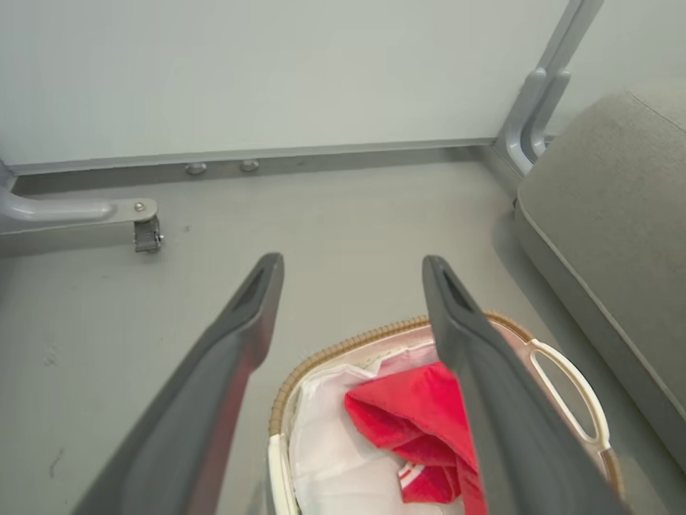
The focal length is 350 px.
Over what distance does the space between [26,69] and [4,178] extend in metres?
0.172

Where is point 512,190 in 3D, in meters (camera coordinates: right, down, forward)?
(0.368, -0.145, 0.757)

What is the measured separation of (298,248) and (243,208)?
5.05 inches

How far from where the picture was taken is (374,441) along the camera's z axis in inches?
13.20

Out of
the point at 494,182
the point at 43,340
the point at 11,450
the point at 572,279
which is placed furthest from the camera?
the point at 494,182

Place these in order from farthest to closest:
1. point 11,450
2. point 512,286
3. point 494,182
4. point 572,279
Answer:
point 494,182
point 512,286
point 572,279
point 11,450

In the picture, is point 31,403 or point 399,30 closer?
point 31,403

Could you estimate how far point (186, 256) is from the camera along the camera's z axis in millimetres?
531

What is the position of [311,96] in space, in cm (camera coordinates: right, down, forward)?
(-4.9, -25.9, 55.6)

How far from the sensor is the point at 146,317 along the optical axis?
1.517 feet

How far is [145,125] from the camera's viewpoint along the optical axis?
1.669 ft

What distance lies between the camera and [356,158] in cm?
74.3

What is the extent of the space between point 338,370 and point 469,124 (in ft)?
1.919

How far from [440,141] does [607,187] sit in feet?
1.158

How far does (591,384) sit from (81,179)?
86.7 cm

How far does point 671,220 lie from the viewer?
0.364 metres

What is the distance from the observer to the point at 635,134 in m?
0.398

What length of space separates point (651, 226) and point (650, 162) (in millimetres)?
73

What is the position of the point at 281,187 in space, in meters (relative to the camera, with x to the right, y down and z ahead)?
(-0.114, -0.131, 0.656)

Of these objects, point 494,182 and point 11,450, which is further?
point 494,182

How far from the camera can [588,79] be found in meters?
0.695

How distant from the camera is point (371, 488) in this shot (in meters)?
0.339

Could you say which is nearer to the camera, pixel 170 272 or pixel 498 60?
pixel 170 272
